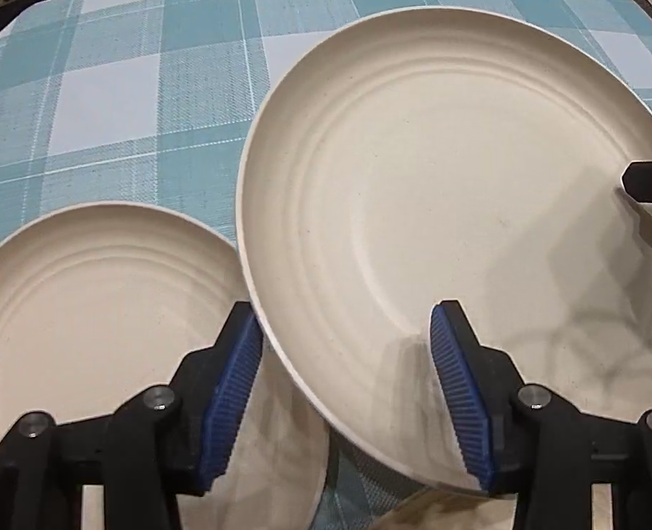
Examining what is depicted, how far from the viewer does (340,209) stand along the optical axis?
15.3 centimetres

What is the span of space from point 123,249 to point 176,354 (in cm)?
5.9

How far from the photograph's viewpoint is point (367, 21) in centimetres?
15.1

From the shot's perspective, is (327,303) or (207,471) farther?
(327,303)

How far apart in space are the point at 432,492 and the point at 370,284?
8.7 centimetres

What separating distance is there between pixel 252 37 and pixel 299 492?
0.28 m

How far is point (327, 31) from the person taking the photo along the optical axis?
0.28 metres

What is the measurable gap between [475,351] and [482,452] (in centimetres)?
2.8

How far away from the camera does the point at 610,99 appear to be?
0.16 meters

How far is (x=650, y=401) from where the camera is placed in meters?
0.13

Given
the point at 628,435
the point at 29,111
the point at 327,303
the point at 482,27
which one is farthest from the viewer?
the point at 29,111

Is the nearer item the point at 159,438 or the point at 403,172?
the point at 159,438

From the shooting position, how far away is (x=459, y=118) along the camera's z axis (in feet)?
0.55

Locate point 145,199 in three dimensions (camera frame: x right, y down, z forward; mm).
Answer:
(-100, -33, 228)

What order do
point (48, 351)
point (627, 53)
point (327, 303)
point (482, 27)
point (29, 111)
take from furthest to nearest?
point (627, 53), point (29, 111), point (48, 351), point (482, 27), point (327, 303)

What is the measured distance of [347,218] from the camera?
15.3 centimetres

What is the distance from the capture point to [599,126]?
16.7 centimetres

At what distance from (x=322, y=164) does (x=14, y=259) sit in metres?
0.17

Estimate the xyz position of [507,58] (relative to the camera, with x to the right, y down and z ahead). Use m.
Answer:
(0.080, -0.089, 0.168)

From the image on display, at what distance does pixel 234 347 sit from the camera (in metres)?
0.10

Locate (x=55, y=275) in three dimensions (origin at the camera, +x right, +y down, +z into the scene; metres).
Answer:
(-0.142, 0.010, 0.202)

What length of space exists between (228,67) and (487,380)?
25.6 cm

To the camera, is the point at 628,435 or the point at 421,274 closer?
the point at 628,435
